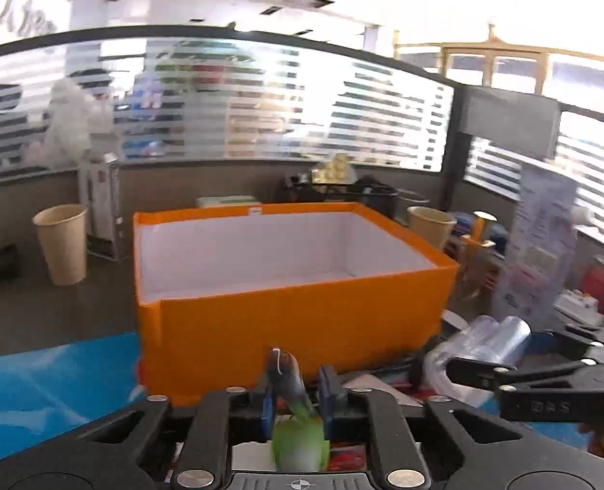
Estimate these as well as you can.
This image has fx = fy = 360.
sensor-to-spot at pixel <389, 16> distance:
440.4 cm
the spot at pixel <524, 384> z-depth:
16.0 cm
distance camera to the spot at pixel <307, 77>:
56.6 cm
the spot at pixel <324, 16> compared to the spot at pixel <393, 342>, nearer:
The spot at pixel <393, 342>
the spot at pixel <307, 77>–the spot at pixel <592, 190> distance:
52.7 cm
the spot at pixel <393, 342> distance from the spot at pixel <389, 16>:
550.8 cm
